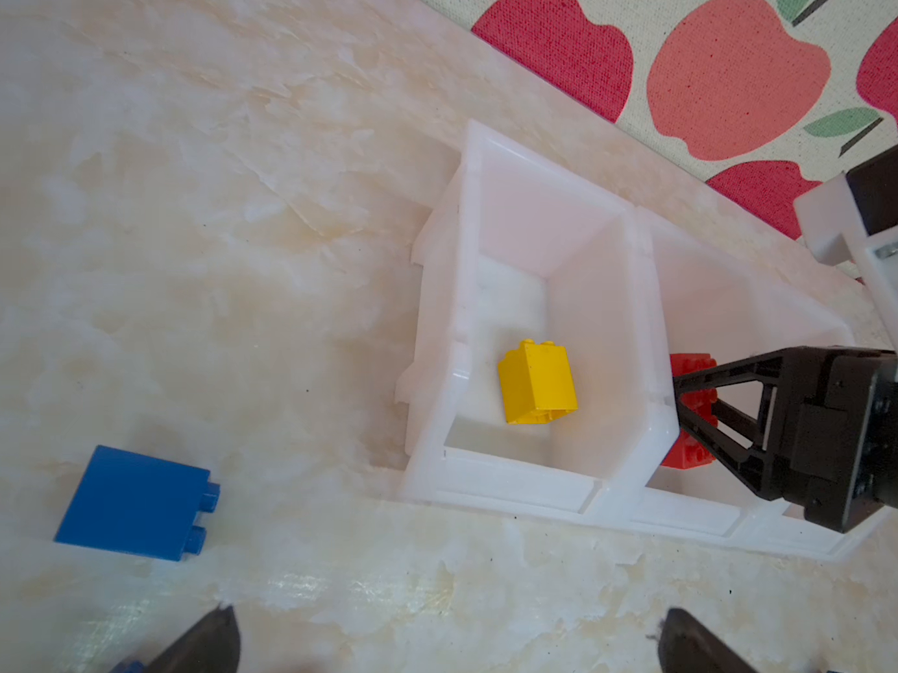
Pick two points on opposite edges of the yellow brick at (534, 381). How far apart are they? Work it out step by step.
Actual size ≈ 4.4 cm
Opposite edges: (501, 387), (572, 375)
Size in the image = √((572 - 501)² + (387 - 375)²) = 72 px
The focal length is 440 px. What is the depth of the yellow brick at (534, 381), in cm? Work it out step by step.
Distance = focal length · actual size / size in the image = 440 · 4.4 / 72 = 26.9 cm
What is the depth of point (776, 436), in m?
0.193
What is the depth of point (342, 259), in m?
0.263
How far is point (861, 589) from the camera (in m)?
0.389
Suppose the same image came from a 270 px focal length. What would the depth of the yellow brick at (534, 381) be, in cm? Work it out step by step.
Distance = focal length · actual size / size in the image = 270 · 4.4 / 72 = 16.5 cm
